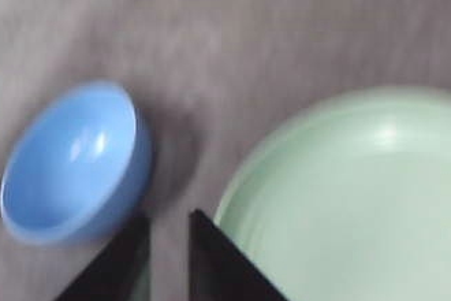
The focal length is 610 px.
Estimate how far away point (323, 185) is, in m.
0.39
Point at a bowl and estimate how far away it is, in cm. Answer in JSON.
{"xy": [77, 163], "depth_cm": 53.7}
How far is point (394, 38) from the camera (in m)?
0.43
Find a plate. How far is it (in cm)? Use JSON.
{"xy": [403, 244], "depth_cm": 34.4}
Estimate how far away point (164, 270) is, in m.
0.43
